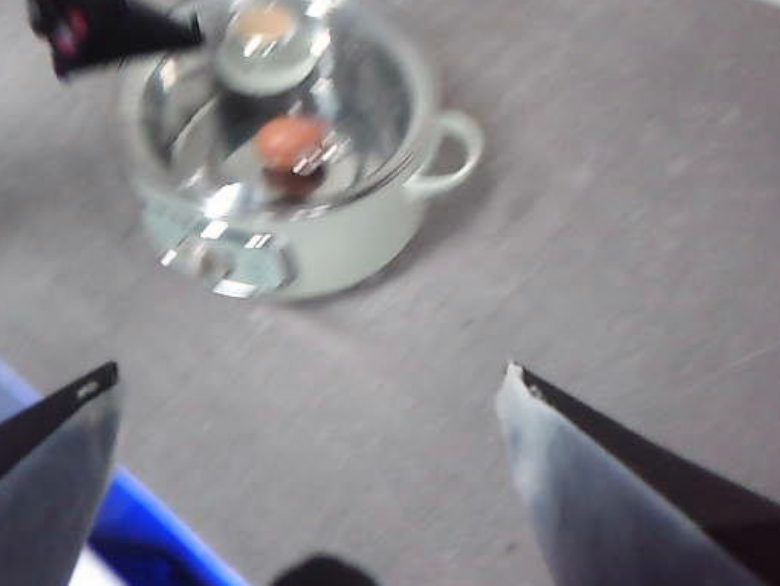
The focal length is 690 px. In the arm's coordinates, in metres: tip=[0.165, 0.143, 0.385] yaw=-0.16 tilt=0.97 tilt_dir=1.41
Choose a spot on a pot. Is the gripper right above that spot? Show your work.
Pot: at (317, 250)
Where the gripper would land: below the image
Offset right in the image ≈ 0.005 m
Offset up in the image ≈ 0.214 m
Image right, in the arm's axes = (cos(yaw), sin(yaw)) = (cos(-0.16), sin(-0.16)) = (0.987, -0.159)
Image up, in the arm's axes = (-sin(yaw), cos(yaw)) = (0.159, 0.987)
Move = offset right * image right + offset up * image up = 0.005 * (0.987, -0.159) + 0.214 * (0.159, 0.987) = (0.039, 0.210) m
Goal = tip + move = (0.165, 0.143) + (0.039, 0.210) = (0.204, 0.353) m
Length of the move = sqrt(0.039^2 + 0.210^2) = 0.214 m
Lined up (within 0.02 m)? 0.214 >= 0.02, so no
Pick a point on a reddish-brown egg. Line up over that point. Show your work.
Reddish-brown egg: at (294, 139)
Where the gripper would land: below the image
Offset right in the image ≈ -0.013 m
Offset up in the image ≈ 0.321 m
Image right, in the arm's axes = (cos(yaw), sin(yaw)) = (cos(-0.16), sin(-0.16)) = (0.987, -0.159)
Image up, in the arm's axes = (-sin(yaw), cos(yaw)) = (0.159, 0.987)
Move = offset right * image right + offset up * image up = -0.013 * (0.987, -0.159) + 0.321 * (0.159, 0.987) = (0.038, 0.319) m
Goal = tip + move = (0.165, 0.143) + (0.038, 0.319) = (0.203, 0.462) m
Length of the move = sqrt(0.038^2 + 0.319^2) = 0.321 m
Lined up before moving (within 0.02 m)? 0.321 >= 0.02, so no
